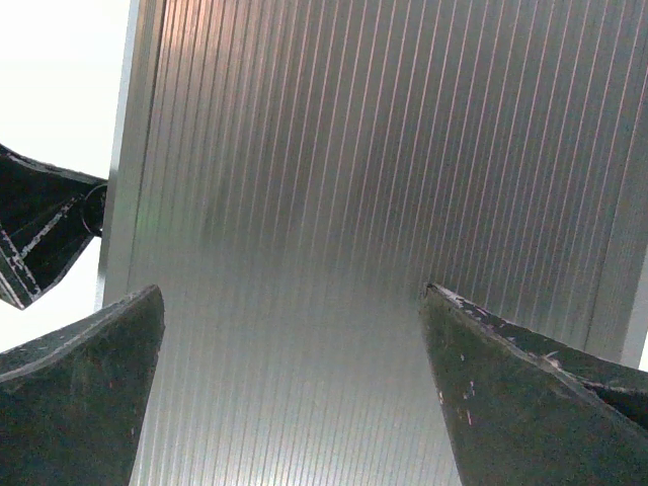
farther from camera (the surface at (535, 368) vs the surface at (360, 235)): The surface at (360, 235).
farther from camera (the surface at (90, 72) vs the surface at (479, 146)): The surface at (90, 72).
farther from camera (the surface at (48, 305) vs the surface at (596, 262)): The surface at (48, 305).
